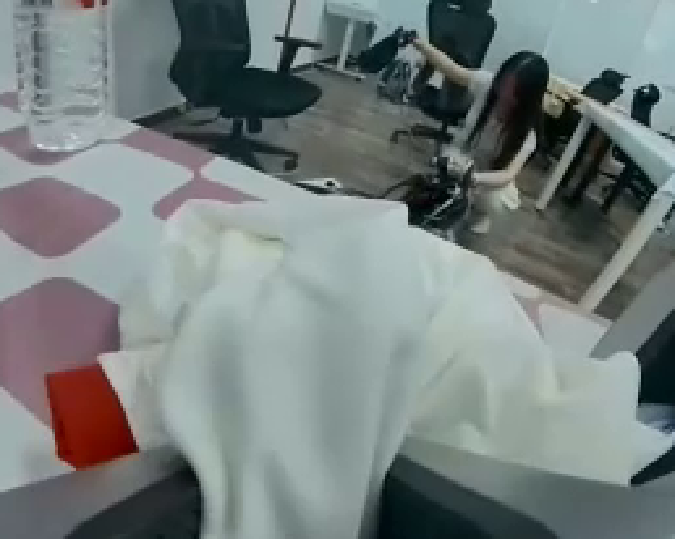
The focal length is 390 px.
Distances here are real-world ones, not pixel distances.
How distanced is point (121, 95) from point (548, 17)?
15.130ft

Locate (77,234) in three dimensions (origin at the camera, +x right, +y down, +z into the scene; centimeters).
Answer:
(-14.9, -1.9, 19.8)

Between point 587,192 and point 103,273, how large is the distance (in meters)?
3.899

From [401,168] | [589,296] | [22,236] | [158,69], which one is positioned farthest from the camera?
[401,168]

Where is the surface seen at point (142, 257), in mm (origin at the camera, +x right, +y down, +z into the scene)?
(-106, -5, 200)

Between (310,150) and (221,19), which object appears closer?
(221,19)

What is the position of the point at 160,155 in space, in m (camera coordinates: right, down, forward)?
(-0.142, -0.092, 0.290)

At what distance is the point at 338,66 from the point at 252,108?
10.149 ft

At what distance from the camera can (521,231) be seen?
222.7 cm

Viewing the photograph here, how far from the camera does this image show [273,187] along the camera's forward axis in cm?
29.8

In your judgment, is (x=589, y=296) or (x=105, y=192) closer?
(x=105, y=192)

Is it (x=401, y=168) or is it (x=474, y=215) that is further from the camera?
(x=401, y=168)

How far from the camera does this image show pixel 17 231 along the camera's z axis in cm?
18.4

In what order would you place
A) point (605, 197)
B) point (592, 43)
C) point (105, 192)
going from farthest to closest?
point (592, 43), point (605, 197), point (105, 192)

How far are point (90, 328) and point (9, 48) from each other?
5.053 feet

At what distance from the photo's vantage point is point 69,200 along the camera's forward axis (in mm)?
218

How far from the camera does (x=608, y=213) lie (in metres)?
2.976

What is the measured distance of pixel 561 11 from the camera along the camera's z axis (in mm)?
3737

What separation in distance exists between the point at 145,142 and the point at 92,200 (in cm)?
9.9

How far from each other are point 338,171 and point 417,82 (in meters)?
0.910

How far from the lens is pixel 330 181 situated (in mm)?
2008

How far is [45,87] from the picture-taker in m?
0.216

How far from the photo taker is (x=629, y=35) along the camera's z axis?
3.631 metres
